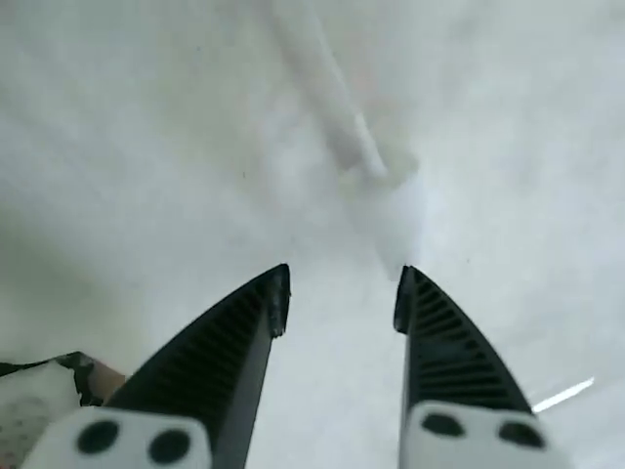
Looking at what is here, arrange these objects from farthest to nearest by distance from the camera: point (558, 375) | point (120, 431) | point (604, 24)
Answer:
point (558, 375)
point (604, 24)
point (120, 431)

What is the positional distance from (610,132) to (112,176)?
0.152m

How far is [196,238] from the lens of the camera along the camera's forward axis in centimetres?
15.2

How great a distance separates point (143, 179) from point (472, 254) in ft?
0.366

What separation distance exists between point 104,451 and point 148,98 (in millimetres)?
97

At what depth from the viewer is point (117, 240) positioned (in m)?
0.154

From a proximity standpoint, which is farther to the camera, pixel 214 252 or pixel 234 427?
pixel 214 252

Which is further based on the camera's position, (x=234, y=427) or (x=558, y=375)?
(x=558, y=375)

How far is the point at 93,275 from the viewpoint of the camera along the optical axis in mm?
161

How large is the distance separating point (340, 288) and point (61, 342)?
114 millimetres

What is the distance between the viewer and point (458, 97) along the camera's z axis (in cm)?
12.5

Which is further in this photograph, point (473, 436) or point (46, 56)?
point (46, 56)

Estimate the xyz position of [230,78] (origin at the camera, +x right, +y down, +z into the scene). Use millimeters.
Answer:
(-26, -45, 126)

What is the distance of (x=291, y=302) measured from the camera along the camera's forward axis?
16.3 centimetres

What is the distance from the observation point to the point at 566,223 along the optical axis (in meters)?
0.142

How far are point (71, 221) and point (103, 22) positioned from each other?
0.218 ft

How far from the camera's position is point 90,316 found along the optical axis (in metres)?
0.170

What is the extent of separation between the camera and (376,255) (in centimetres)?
15.1

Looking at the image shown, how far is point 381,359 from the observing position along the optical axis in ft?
0.570

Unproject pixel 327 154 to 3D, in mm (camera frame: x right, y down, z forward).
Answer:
(2, -25, 135)

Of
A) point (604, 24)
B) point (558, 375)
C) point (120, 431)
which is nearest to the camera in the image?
point (120, 431)

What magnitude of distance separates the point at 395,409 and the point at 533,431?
11.9 centimetres

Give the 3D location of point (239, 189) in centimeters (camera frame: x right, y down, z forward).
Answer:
(-2.6, -1.5, 14.2)
